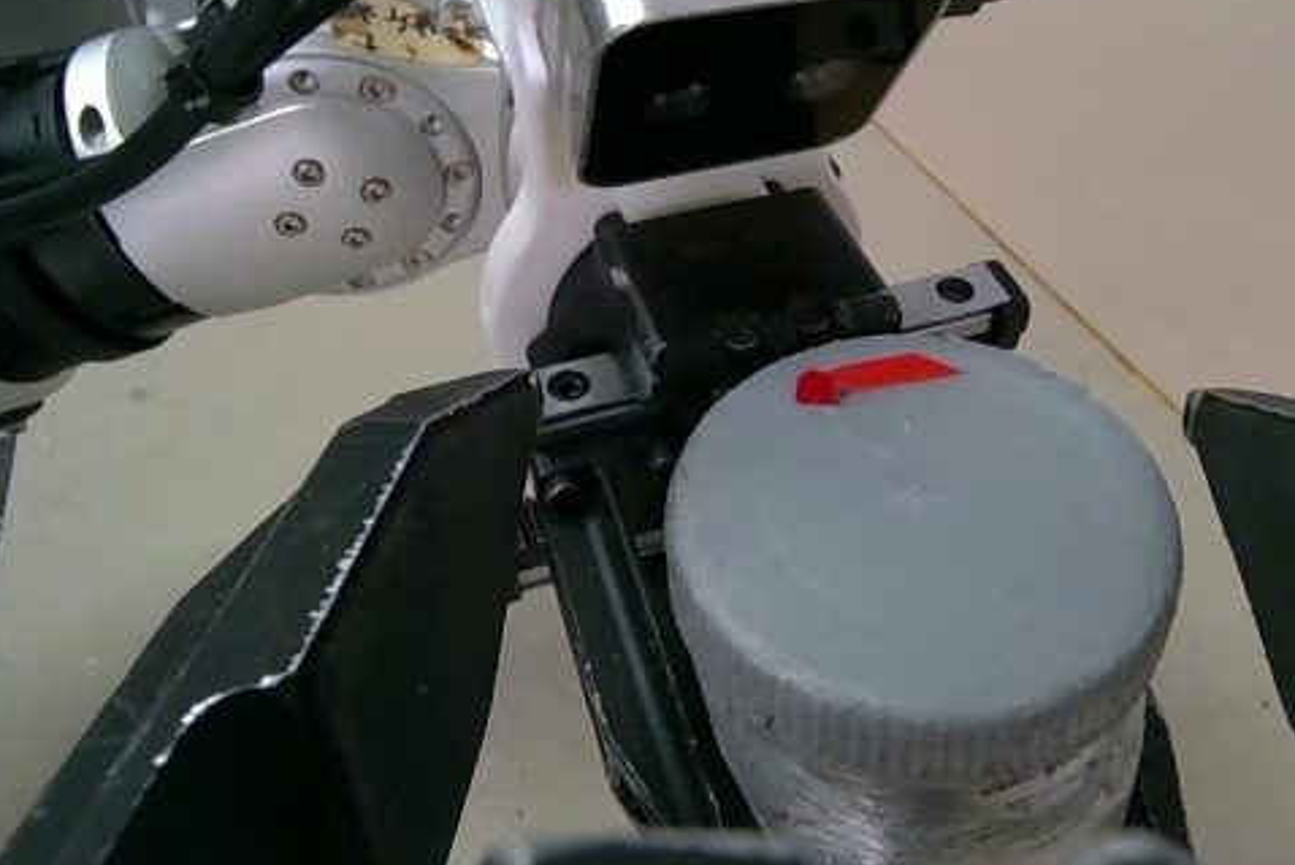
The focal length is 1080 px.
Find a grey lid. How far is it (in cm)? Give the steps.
Pixel: (925, 524)
Opposite edges: (673, 561), (1179, 561)
Apparent size = 1179 − 673 = 506 px
True size ≈ 4.5 cm
Distance = focal length × true size / apparent size = 1080 × 4.5 / 506 = 9.6 cm
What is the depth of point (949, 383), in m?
0.113
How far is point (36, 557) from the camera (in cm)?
33.6
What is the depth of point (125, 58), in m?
0.202
